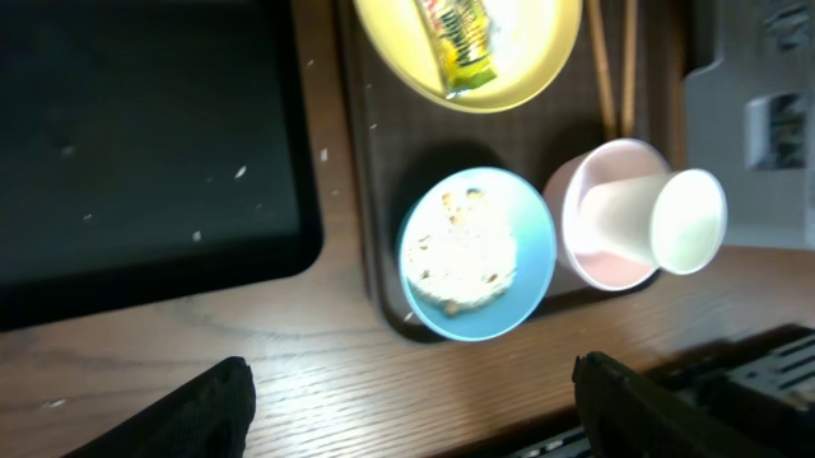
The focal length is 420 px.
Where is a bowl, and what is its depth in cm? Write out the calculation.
Location: (481, 323)
Endpoints: (476, 168), (476, 340)
Apparent size = 340 - 168 = 172 px
True size ≈ 12.1 cm
Distance from the camera = focal length × true size / apparent size = 420 × 12.1 / 172 = 29.5 cm
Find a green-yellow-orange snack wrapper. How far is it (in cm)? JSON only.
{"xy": [456, 19], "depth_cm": 30.5}
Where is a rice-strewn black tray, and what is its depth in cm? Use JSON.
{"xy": [420, 140], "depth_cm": 30.9}
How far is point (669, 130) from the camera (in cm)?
39.8
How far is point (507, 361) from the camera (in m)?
0.36
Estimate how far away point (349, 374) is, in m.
0.31
